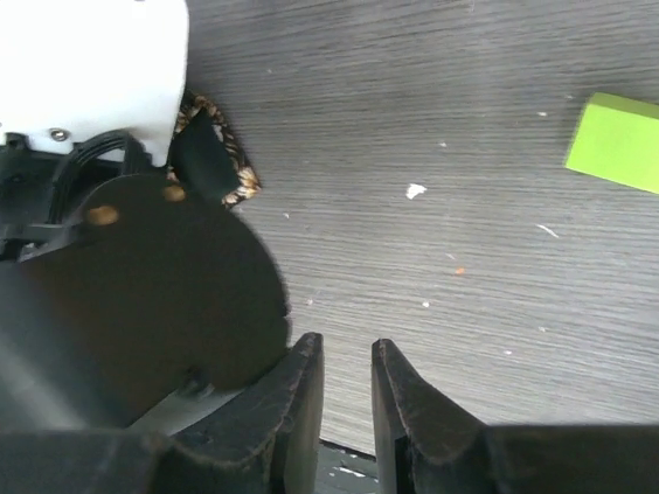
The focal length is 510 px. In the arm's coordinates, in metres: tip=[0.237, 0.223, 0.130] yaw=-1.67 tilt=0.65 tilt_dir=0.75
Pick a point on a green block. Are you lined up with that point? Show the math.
Green block: pixel (658, 148)
Spot straight below the gripper: (470, 227)
Offset right in the image ≈ 0.070 m
Offset up in the image ≈ 0.048 m
Image right, in the arm's axes = (cos(yaw), sin(yaw)) = (cos(-1.67), sin(-1.67)) = (-0.099, -0.995)
Image up, in the arm's axes = (-sin(yaw), cos(yaw)) = (0.995, -0.099)
Move = offset right * image right + offset up * image up = 0.070 * (-0.099, -0.995) + 0.048 * (0.995, -0.099) = (0.041, -0.074) m
New position = tip + move = (0.237, 0.223) + (0.041, -0.074) = (0.278, 0.149) m
Distance to move = sqrt(0.041^2 + (-0.074)^2) = 0.085 m
Lined up (within 0.02 m)? 0.085 >= 0.02, so no
